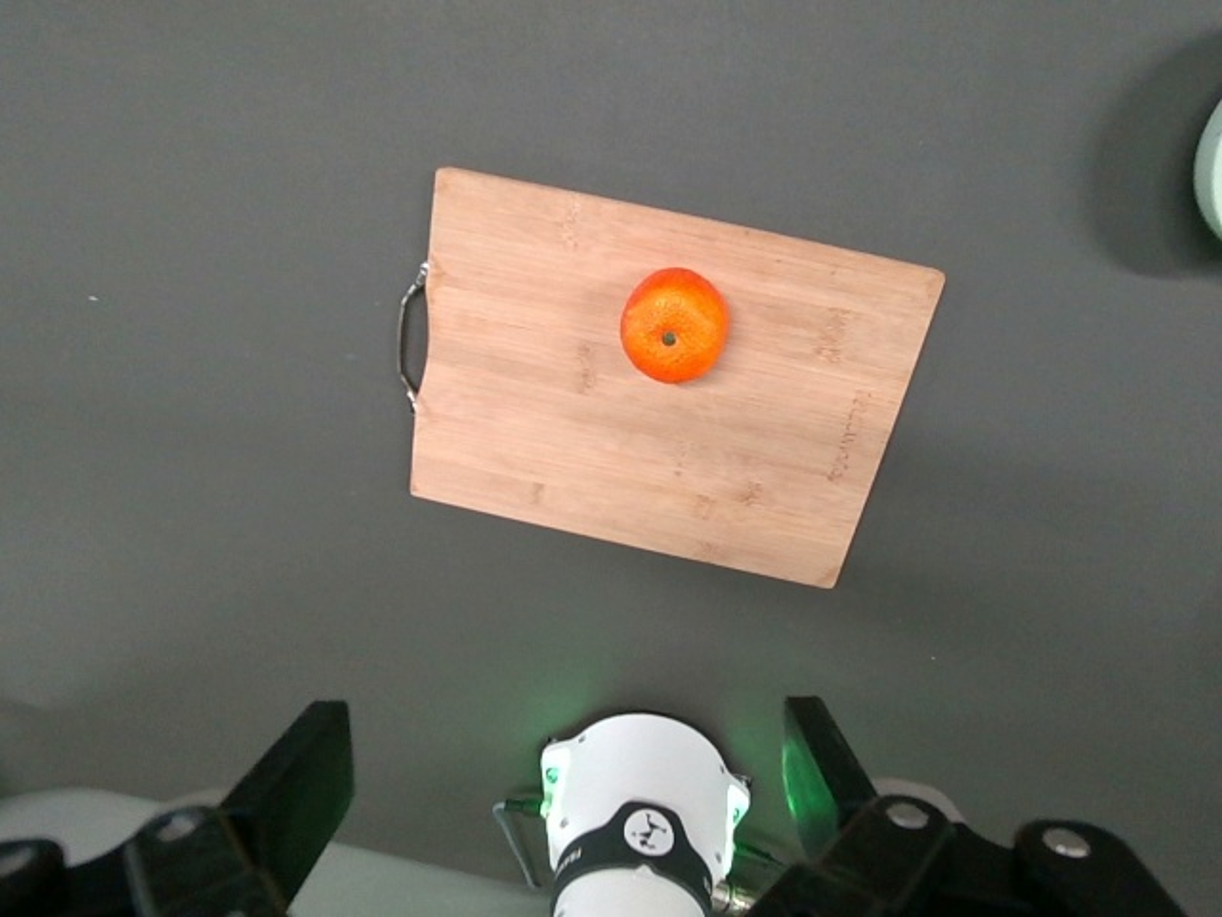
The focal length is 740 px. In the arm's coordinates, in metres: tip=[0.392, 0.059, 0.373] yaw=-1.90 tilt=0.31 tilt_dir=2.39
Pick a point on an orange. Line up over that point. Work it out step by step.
Orange: at (676, 316)
Spot straight below the gripper: (665, 381)
Error right in the image ~ 0.007 m
Error up in the image ~ 0.041 m
Image right, in the arm's axes = (cos(yaw), sin(yaw)) = (cos(-1.90), sin(-1.90)) = (-0.323, -0.946)
Image up, in the arm's axes = (-sin(yaw), cos(yaw)) = (0.946, -0.323)
Move = error right * image right + error up * image up = 0.007 * (-0.323, -0.946) + 0.041 * (0.946, -0.323) = (0.037, -0.020) m
New position = tip + move = (0.392, 0.059) + (0.037, -0.020) = (0.429, 0.039) m
Length of the move = sqrt(0.037**2 + (-0.020)**2) = 0.042 m
Lined up already (within 0.02 m)? 0.042 >= 0.02, so no
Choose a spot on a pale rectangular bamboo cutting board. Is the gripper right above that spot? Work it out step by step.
Pale rectangular bamboo cutting board: at (745, 467)
Spot straight below the gripper: (665, 381)
Error right in the image ~ 0.053 m
Error up in the image ~ -0.075 m
Image right, in the arm's axes = (cos(yaw), sin(yaw)) = (cos(-1.90), sin(-1.90)) = (-0.323, -0.946)
Image up, in the arm's axes = (-sin(yaw), cos(yaw)) = (0.946, -0.323)
Move = error right * image right + error up * image up = 0.053 * (-0.323, -0.946) + (-0.075) * (0.946, -0.323) = (-0.088, -0.026) m
New position = tip + move = (0.392, 0.059) + (-0.088, -0.026) = (0.304, 0.033) m
Length of the move = sqrt((-0.088)**2 + (-0.026)**2) = 0.092 m
Lined up (within 0.02 m)? 0.092 >= 0.02, so no
